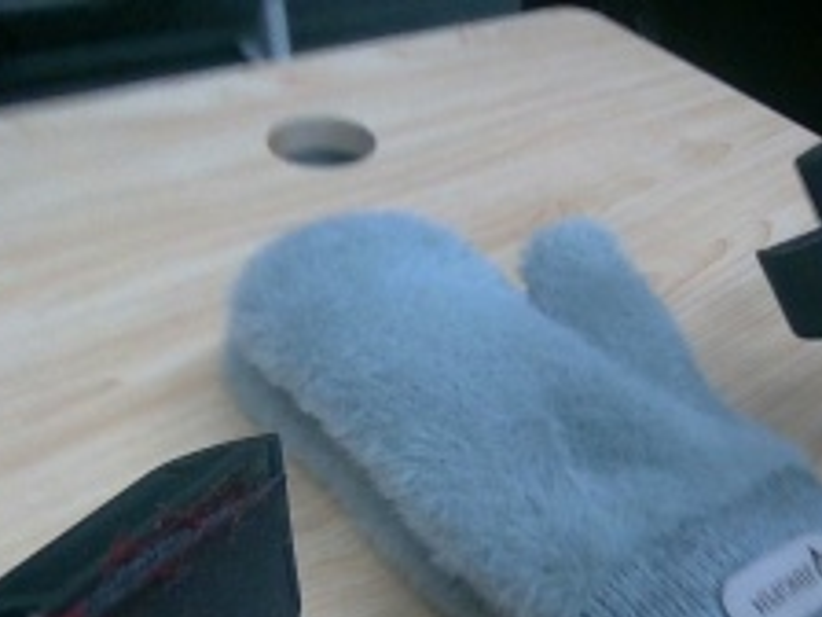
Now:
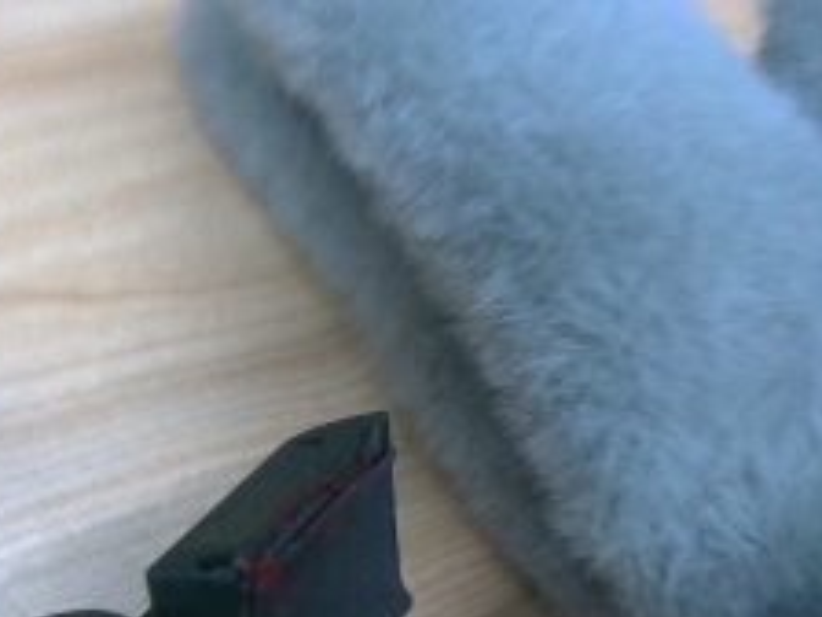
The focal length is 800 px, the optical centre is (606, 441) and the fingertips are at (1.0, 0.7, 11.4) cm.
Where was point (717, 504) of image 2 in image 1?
[514, 525]
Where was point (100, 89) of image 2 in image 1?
[182, 403]
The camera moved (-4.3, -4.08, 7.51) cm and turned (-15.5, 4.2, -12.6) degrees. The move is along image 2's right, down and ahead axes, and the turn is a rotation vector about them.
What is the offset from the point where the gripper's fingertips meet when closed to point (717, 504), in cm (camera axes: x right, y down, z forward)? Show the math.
Same point in image 1: (514, 525)
Lens distortion: small
Without the rotation = (514, 525) rotated by (15.5, -4.2, 12.6) degrees = (460, 279)
Disparity in x = 460 - 717 = -257 px
Pixels from centre = 460 - 606 = -146 px
Depth = (focal length * move right - pixels from centre * move ahead) / disparity = (800 * (-4.3) - (-146) * 7.51) / (-257) = (-3440 - (-1096.46)) / (-257) = -2343.54 / (-257) = 9.1 cm
Right of the camera = (x - centre x) * depth / focal length = (717 - 606) * 9.1 / 800 = 1.3 cm
Down from the camera = (y - centre y) * depth / focal length = (504 - 441) * 9.1 / 800 = 0.7 cm
Offset = (right, down, depth) - fingertips = (1.3, 0.7, 9.1) - (1.0, 0.7, 11.4) = (0.3, 0.0, -2.3) cm
Between the fingers? yes
